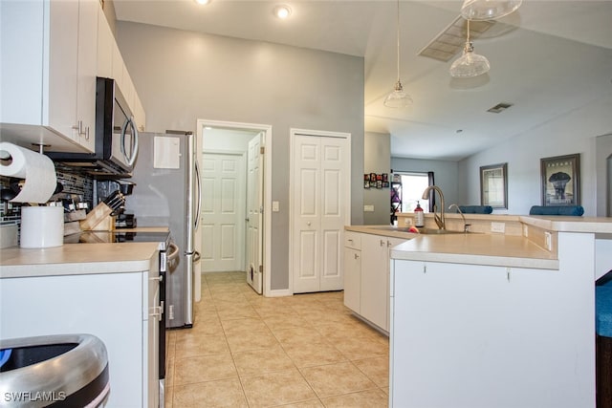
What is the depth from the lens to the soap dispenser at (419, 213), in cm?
294.9
